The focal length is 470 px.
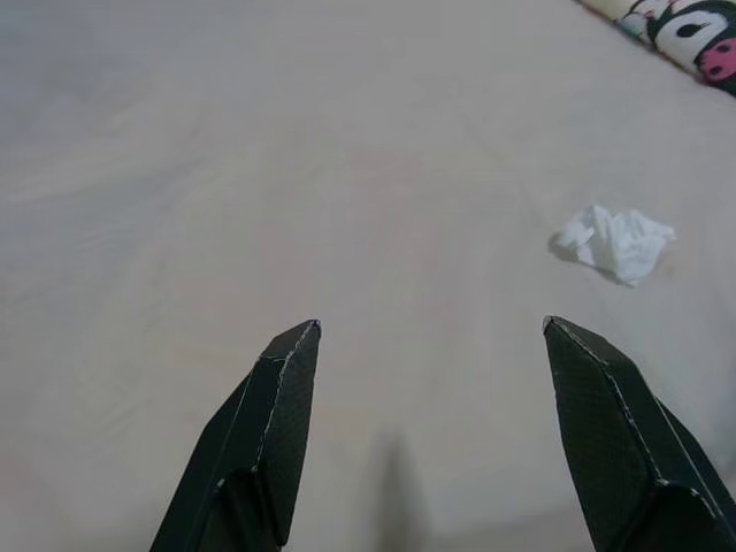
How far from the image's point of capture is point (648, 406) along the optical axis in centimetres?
7.4

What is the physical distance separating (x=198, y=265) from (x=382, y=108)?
228 mm

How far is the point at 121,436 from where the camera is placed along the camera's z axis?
20.7 centimetres

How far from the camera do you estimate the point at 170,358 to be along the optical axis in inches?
9.27

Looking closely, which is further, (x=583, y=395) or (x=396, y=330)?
(x=396, y=330)

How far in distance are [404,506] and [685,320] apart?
0.182 metres

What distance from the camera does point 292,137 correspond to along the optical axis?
15.04 inches

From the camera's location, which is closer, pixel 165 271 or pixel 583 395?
pixel 583 395

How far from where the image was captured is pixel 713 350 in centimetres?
23.9

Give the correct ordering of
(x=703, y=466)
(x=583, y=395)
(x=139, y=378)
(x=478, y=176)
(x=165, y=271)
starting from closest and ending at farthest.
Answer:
(x=703, y=466)
(x=583, y=395)
(x=139, y=378)
(x=165, y=271)
(x=478, y=176)

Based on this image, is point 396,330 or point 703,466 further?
point 396,330

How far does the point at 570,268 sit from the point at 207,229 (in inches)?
8.98

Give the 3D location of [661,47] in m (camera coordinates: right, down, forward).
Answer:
(0.314, -0.250, 0.512)

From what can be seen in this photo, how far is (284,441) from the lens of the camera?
0.263ft

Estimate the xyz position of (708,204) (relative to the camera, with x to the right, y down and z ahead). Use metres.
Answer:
(0.230, -0.049, 0.322)

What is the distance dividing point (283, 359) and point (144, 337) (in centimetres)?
19.0

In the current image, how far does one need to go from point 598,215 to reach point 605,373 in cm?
23.3

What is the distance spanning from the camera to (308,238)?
11.73 inches

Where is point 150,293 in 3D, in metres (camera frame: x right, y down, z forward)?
(-0.128, 0.011, 0.264)

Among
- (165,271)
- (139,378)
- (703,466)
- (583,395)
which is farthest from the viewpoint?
(165,271)

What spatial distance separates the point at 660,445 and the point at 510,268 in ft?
0.714

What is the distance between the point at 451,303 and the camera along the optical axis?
26.2 centimetres

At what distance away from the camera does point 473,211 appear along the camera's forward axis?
318 mm
